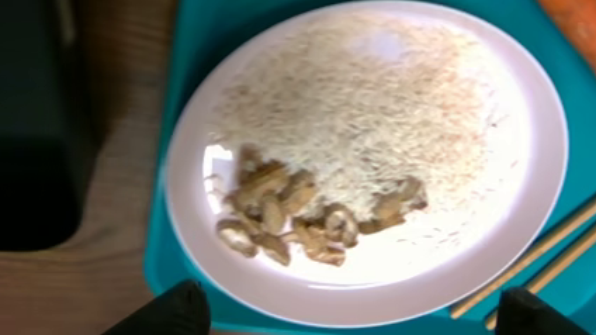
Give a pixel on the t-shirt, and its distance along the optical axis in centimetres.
I'd need a view that shows the t-shirt, and this one doesn't.
Point to the round white plate, then give the depth in centimetres.
367,155, 20 centimetres
